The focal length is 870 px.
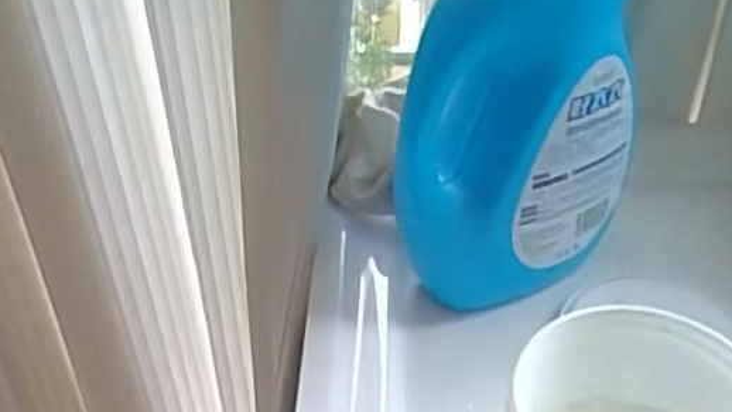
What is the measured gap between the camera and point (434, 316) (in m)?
0.593

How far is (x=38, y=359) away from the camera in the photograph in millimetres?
731

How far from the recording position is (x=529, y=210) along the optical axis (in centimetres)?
54.4

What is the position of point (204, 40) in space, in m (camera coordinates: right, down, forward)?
(-0.104, -0.107, 0.573)

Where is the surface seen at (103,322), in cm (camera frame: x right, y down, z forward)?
(-21.5, 9.7, 73.4)

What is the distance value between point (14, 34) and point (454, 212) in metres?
0.312

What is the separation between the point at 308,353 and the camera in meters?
0.638

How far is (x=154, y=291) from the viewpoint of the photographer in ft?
2.370

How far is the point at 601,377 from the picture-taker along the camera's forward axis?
467 mm

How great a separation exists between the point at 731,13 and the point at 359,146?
0.321 meters

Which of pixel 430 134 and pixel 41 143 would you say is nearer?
pixel 430 134

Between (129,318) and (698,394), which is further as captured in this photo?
(129,318)

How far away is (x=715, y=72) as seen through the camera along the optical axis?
2.428ft

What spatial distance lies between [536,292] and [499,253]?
2.11 inches

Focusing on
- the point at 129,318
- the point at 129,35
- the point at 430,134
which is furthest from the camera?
the point at 129,318

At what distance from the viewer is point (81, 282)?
71.4 cm

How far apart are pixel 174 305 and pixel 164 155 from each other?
5.62 inches

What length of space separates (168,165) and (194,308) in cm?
14.2

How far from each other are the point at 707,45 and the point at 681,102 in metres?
0.070

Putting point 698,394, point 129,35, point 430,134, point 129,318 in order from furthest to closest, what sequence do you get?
point 129,318 > point 129,35 > point 430,134 > point 698,394

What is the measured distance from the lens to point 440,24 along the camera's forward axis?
47.9cm

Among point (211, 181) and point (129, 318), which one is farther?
point (129, 318)

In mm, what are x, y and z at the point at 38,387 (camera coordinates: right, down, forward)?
(-273, 153, 749)
